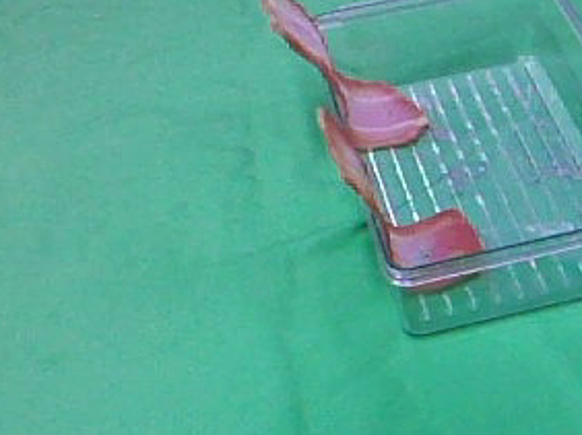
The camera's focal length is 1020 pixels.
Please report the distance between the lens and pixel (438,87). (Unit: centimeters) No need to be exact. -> about 56 centimeters
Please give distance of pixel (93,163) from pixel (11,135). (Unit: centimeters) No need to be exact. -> about 6 centimeters
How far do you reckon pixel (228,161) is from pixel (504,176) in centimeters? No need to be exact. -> about 14 centimeters
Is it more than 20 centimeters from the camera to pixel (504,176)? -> yes
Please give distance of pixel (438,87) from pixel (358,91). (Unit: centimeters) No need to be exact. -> about 5 centimeters
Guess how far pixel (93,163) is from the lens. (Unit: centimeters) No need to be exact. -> about 55 centimeters
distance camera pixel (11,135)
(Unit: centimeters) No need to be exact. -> about 58 centimeters
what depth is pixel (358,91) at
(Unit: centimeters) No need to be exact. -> about 55 centimeters
